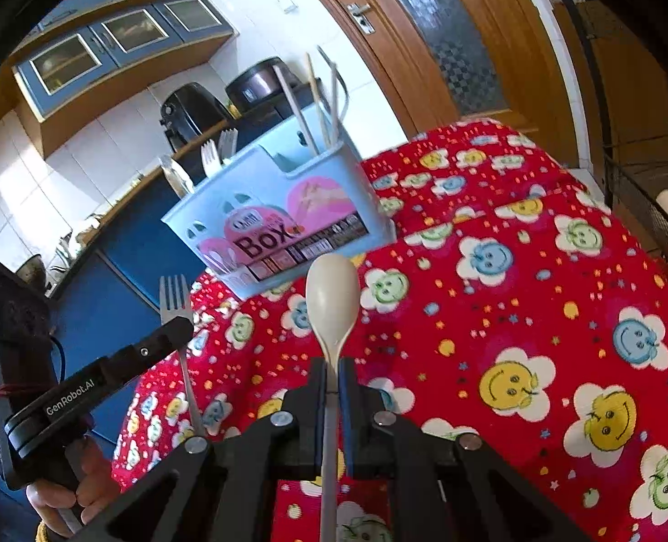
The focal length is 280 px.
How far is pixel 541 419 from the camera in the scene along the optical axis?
82 mm

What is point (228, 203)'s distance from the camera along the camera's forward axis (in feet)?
0.717

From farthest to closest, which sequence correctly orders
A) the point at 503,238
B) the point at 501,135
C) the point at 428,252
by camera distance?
the point at 501,135 → the point at 428,252 → the point at 503,238

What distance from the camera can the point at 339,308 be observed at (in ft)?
0.435

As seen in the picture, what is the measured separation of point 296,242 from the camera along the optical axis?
241mm

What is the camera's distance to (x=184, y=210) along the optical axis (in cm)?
23.0

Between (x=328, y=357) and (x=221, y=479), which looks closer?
(x=221, y=479)

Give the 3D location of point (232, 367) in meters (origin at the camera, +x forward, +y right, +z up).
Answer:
(0.233, -0.093, -0.087)

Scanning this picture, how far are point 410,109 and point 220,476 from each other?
4.706 feet

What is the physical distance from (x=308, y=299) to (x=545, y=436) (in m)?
0.132

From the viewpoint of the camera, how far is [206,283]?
17.80 inches

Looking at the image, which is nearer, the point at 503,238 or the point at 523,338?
the point at 523,338

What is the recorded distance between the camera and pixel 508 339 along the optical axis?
0.394ft

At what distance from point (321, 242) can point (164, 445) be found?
0.253m

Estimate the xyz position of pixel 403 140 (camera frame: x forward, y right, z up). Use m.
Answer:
(1.302, 0.359, 0.678)

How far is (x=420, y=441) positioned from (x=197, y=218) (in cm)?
24.6

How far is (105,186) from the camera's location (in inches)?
33.26

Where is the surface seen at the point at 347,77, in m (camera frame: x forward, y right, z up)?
(1.135, 0.069, 0.959)

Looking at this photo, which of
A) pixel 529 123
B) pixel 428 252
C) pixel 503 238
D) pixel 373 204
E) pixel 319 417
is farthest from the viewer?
pixel 529 123

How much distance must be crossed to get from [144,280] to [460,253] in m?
0.694

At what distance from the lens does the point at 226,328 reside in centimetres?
26.9

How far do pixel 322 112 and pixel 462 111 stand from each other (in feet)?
3.968
